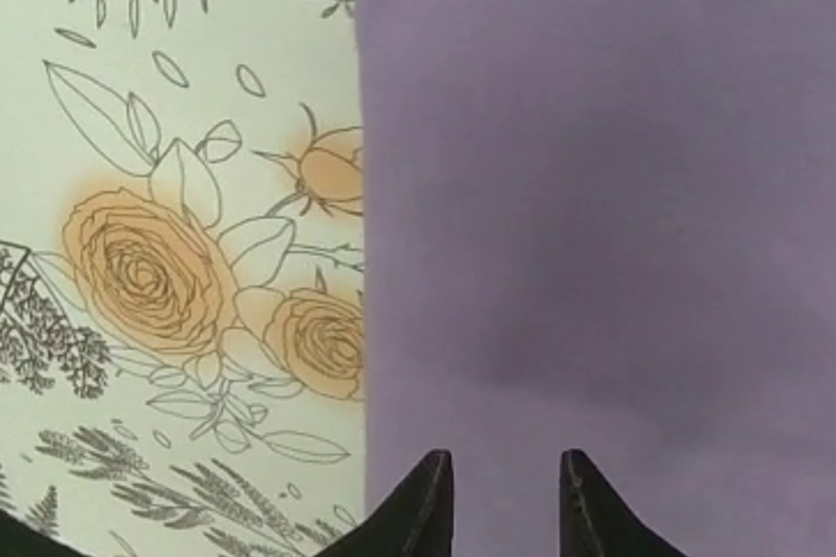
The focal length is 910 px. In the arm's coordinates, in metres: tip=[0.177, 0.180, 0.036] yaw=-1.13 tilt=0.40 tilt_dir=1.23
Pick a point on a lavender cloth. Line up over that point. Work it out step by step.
Lavender cloth: pixel (811, 118)
Going straight down, the gripper lands at: (546, 379)
Error right in the image ~ 0.039 m
Error up in the image ~ 0.055 m
Image right, in the arm's axes = (cos(yaw), sin(yaw)) = (cos(-1.13), sin(-1.13)) = (0.427, -0.904)
Image up, in the arm's axes = (-sin(yaw), cos(yaw)) = (0.904, 0.427)
Move = error right * image right + error up * image up = 0.039 * (0.427, -0.904) + 0.055 * (0.904, 0.427) = (0.066, -0.012) m
New position = tip + move = (0.177, 0.180) + (0.066, -0.012) = (0.243, 0.168) m
Distance to move = sqrt(0.066**2 + (-0.012)**2) = 0.067 m
Lined up before moving (within 0.02 m)? 0.067 >= 0.02, so no
